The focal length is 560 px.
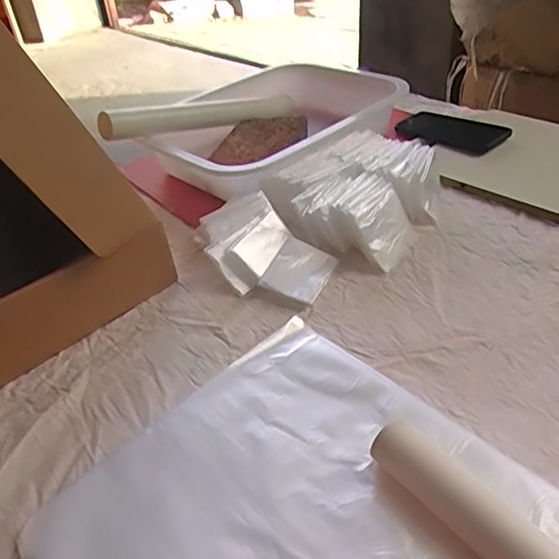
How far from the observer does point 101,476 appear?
446 millimetres

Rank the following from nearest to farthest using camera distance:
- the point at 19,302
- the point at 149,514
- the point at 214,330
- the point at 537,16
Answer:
the point at 149,514 → the point at 19,302 → the point at 214,330 → the point at 537,16

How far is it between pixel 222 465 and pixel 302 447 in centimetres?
6.7

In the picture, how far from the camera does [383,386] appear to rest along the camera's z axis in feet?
1.635

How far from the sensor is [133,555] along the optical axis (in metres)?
0.392

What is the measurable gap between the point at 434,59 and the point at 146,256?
163.0 centimetres

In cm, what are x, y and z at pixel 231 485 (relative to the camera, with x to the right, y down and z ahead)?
(-3.7, 15.9, 43.1)

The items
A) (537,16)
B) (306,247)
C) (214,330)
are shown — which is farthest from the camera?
(537,16)

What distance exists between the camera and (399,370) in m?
0.518

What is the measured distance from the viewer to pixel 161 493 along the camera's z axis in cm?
42.6

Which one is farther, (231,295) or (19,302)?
(231,295)

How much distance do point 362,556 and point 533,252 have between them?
1.322ft

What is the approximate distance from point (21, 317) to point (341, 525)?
34.3cm

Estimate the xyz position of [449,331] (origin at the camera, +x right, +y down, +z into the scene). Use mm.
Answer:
(168, 52, 551)

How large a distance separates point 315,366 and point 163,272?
21.5cm

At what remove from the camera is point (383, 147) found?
0.737m

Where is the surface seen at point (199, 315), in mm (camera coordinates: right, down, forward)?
(-85, 38, 593)

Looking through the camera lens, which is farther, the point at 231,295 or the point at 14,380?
the point at 231,295

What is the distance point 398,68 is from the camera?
6.582 feet

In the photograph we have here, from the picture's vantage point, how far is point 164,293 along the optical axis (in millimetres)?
635

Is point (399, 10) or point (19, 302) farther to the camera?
point (399, 10)

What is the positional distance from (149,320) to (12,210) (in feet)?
0.626

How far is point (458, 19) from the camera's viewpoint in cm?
158.0
